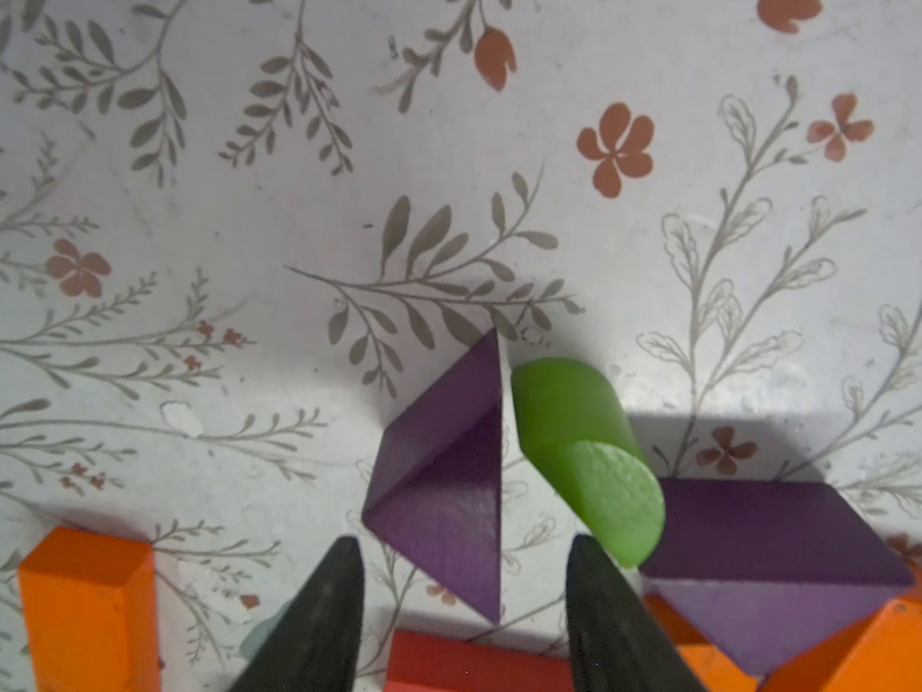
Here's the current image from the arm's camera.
### The purple triangle: how far in front of the fingers, along the direction the hand points? (Unit: mm)
7 millimetres

### How far across, left or right, is the green cylinder from the jaws?
[A] 22 millimetres to the left [B] 22 millimetres to the right
[B] 22 millimetres to the right

### What's the distance from the claw tips to the red block?
[A] 116 millimetres [B] 72 millimetres [C] 44 millimetres [D] 27 millimetres
[B] 72 millimetres

### Is the orange bar right of the gripper or left of it?
[A] left [B] right
[A] left

